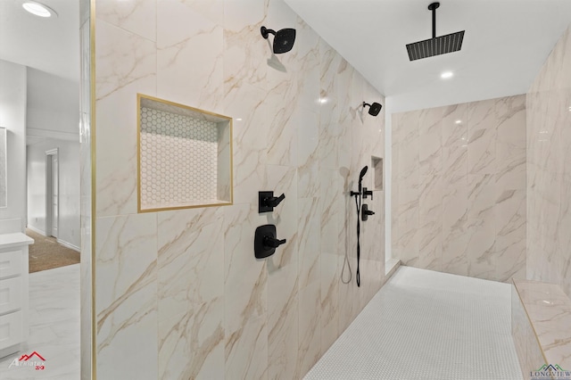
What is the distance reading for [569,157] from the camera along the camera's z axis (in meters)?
2.06

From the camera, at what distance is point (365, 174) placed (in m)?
3.00

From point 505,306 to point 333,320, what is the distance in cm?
227

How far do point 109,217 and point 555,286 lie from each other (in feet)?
10.3

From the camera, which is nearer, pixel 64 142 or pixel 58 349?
pixel 58 349

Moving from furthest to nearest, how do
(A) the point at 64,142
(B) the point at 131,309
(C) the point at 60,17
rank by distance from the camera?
1. (A) the point at 64,142
2. (C) the point at 60,17
3. (B) the point at 131,309

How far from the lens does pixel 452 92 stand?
363 cm

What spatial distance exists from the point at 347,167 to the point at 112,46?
212 centimetres

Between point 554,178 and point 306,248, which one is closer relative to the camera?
point 306,248

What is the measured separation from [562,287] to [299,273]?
210 centimetres

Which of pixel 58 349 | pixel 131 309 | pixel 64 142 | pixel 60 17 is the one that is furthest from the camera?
pixel 64 142

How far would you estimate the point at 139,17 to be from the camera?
101 centimetres

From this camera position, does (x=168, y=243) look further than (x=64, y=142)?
No

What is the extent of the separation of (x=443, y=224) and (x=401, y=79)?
2447 mm

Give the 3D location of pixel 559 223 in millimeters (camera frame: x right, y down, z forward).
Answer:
(2270, 277, 2287)

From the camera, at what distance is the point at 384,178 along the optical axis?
382 cm

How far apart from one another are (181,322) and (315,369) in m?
1.40

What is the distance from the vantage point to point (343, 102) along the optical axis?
258 cm

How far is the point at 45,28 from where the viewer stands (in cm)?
209

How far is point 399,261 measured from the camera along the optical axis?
183 inches

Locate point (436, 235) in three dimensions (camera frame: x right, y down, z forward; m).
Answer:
(2.42, 0.74, 4.43)

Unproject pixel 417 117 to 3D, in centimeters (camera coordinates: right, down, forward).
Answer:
(217, -119, 454)

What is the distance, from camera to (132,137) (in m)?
1.01
